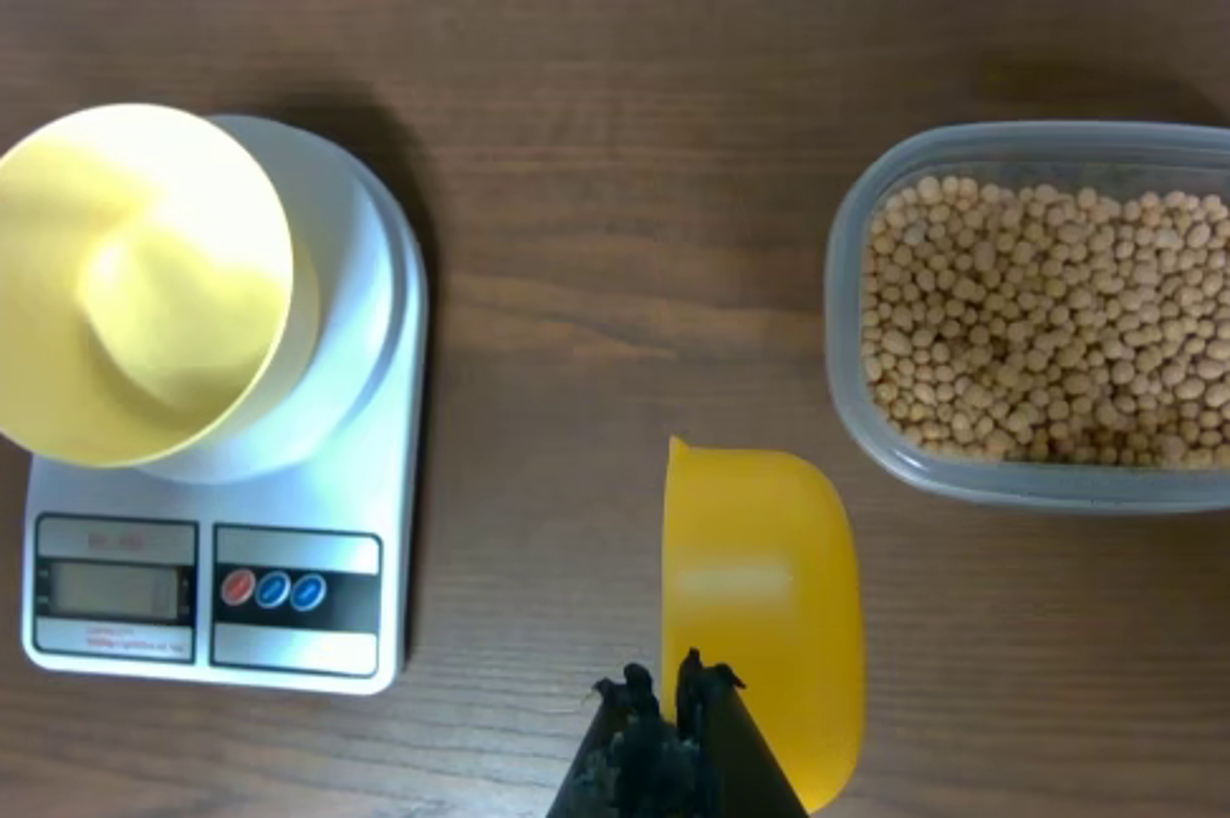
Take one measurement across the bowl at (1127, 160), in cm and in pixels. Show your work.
Actual span ≈ 12.2 cm
Opposite edges: (1101, 122), (1101, 511)
Span in the image = 511 - 122 = 389 px
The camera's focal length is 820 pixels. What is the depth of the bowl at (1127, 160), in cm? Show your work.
Distance from the camera = focal length × actual span / span in the image = 820 × 12.2 / 389 = 25.7 cm
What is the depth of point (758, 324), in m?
0.329
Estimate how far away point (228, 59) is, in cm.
35.7
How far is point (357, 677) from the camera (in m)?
0.311
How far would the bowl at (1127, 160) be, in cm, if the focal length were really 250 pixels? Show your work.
Distance from the camera = focal length × actual span / span in the image = 250 × 12.2 / 389 = 7.8 cm
